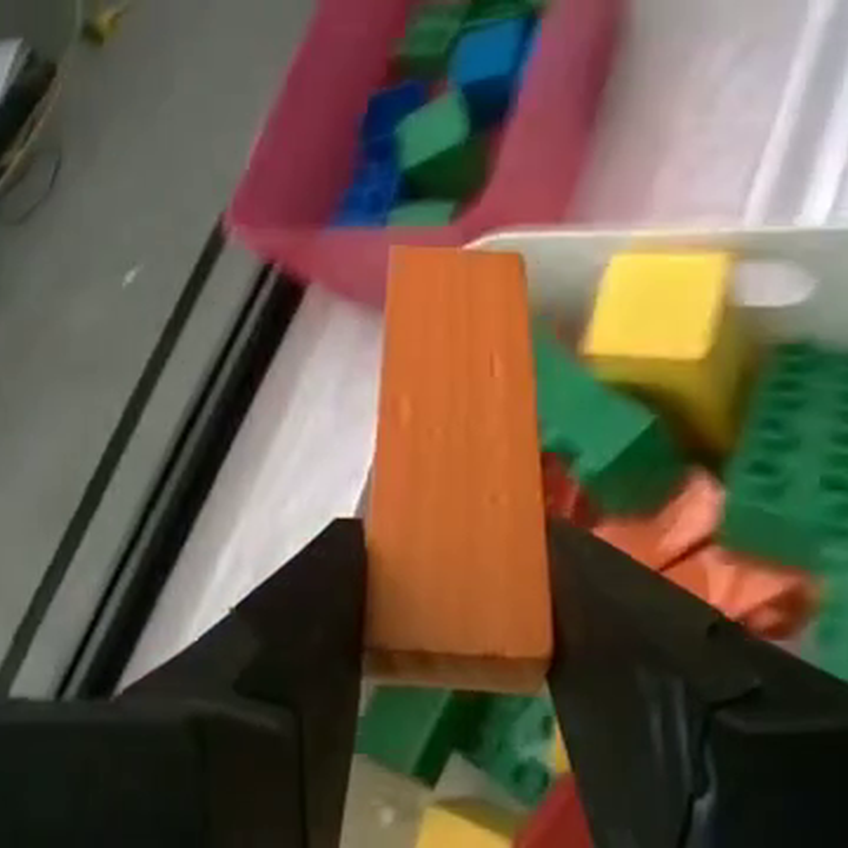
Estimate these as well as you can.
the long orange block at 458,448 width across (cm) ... 2.3
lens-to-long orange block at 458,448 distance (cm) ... 10.6
